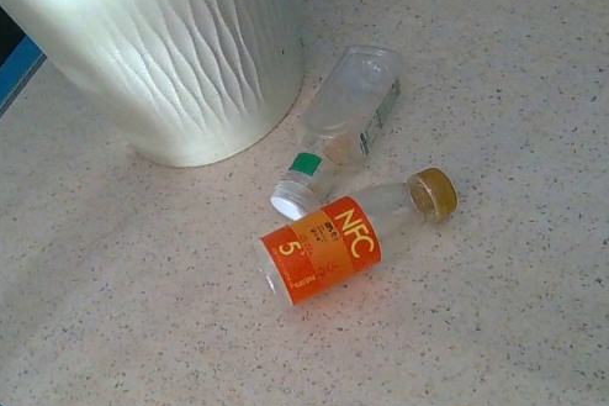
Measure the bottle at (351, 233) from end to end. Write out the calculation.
Real span ≈ 15.6 cm
Edge pixels: (265, 276), (452, 185)
Span in pixels = √((452 − 265)² + (276 − 185)²) = 208 px
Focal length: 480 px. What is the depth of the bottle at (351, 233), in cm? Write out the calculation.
Depth = focal length × real span / span in pixels = 480 × 15.6 / 208 = 36.0 cm
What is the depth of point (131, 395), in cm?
40.9
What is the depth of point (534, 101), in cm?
41.1
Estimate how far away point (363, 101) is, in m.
0.402
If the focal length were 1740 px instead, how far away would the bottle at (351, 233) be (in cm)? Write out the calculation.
Depth = focal length × real span / span in pixels = 1740 × 15.6 / 208 = 130.5 cm
